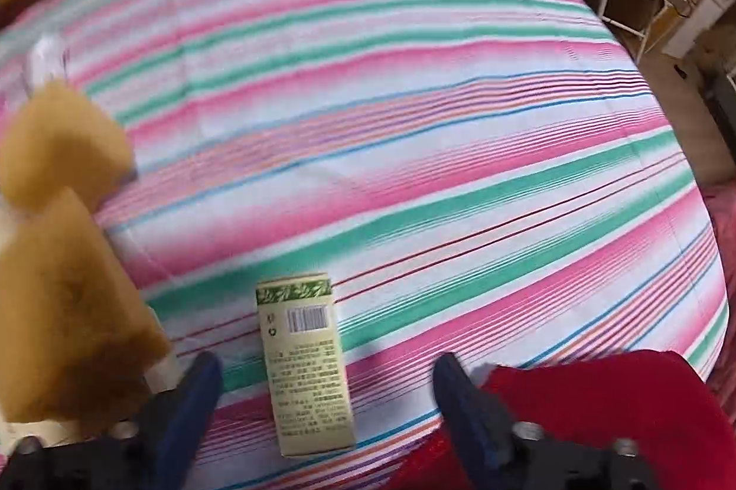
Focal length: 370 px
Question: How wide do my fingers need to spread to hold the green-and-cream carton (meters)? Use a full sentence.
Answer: The real width of the green-and-cream carton is roughly 0.032 metres.

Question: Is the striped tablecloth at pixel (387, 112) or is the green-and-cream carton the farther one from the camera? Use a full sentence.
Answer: Between the green-and-cream carton and the striped tablecloth, the one that lies farther from the camera is the striped tablecloth.

